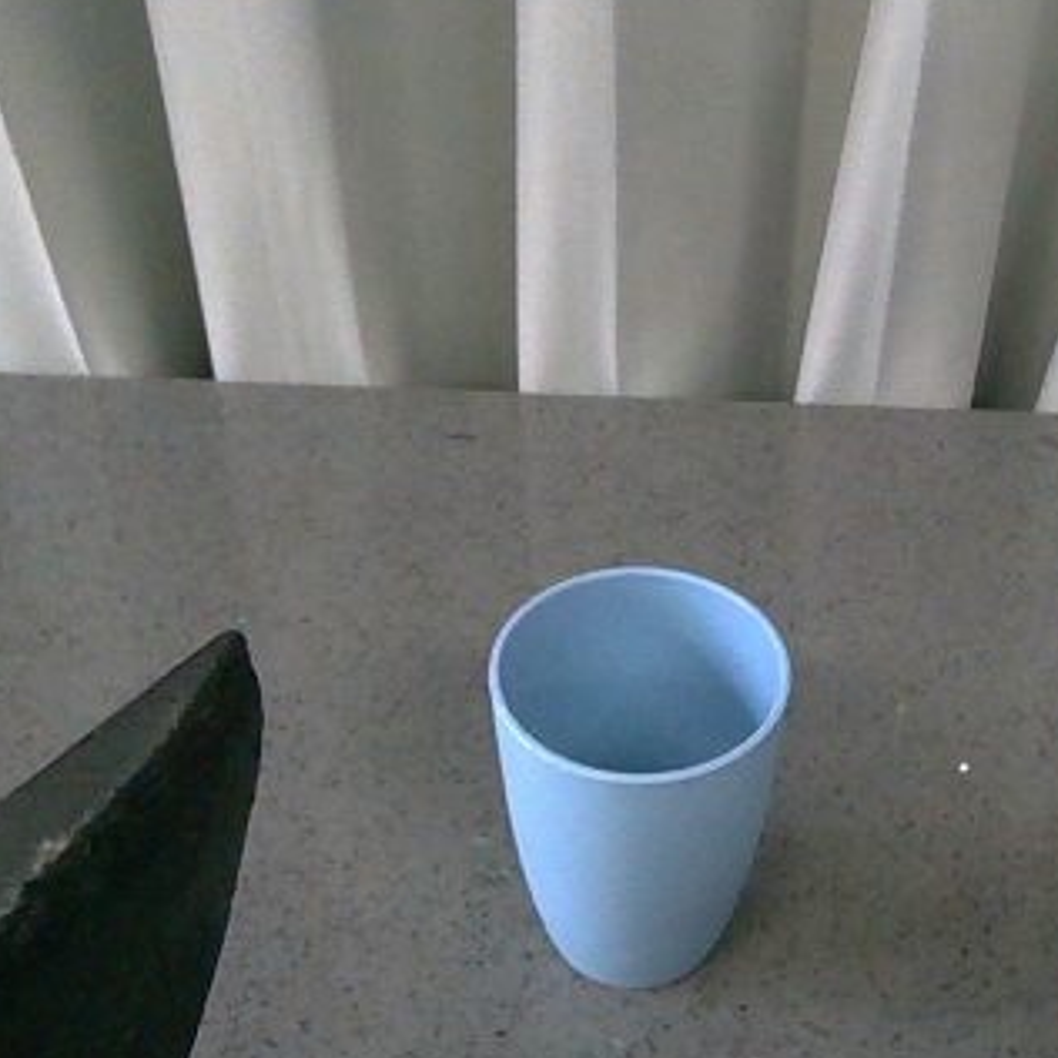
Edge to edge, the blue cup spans 6.6 cm.
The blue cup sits 39.2 cm from the camera.
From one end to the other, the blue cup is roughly 11.7 cm.
